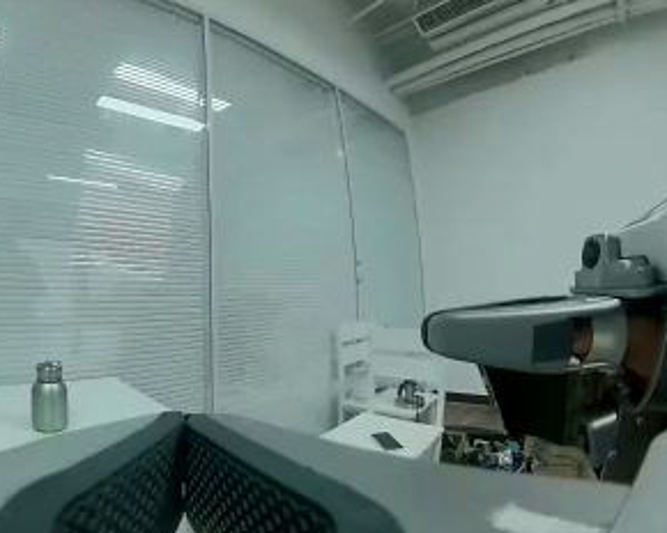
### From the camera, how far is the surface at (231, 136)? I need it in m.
1.499

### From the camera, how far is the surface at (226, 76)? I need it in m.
1.504

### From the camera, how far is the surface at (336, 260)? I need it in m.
2.145

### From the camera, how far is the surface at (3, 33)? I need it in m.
0.649

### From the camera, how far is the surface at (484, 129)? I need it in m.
3.103

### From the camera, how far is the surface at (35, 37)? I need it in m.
0.748

